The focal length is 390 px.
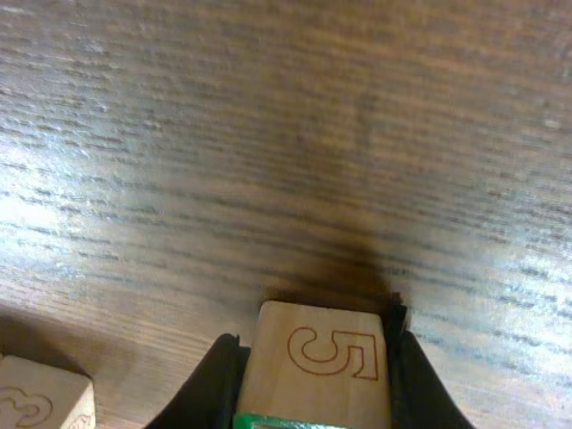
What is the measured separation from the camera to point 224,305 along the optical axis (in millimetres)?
100

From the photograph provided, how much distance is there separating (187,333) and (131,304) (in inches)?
0.67

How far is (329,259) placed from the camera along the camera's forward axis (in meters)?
0.088

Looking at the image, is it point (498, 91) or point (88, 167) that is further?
point (88, 167)

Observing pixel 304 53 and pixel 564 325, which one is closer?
pixel 304 53

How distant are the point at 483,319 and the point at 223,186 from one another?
0.067 meters

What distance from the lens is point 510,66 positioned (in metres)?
0.063

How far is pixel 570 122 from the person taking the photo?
0.065 metres

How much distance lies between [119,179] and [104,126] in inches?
0.46

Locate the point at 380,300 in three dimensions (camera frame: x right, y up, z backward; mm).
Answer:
(23, -21, -91)

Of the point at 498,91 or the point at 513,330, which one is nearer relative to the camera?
the point at 498,91

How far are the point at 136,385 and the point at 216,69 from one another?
0.338 ft

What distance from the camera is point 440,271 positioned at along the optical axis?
0.085 m

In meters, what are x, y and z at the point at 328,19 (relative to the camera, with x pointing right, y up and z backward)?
(0.007, 0.032, -0.063)

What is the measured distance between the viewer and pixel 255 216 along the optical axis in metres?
0.085

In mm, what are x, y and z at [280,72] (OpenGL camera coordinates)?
(-1, 25, -69)

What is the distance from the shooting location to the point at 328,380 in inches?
3.00

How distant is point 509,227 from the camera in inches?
3.03

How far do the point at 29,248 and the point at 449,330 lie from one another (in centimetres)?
10.8

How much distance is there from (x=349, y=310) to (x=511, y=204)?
4.3 cm

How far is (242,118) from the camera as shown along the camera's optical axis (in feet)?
0.243
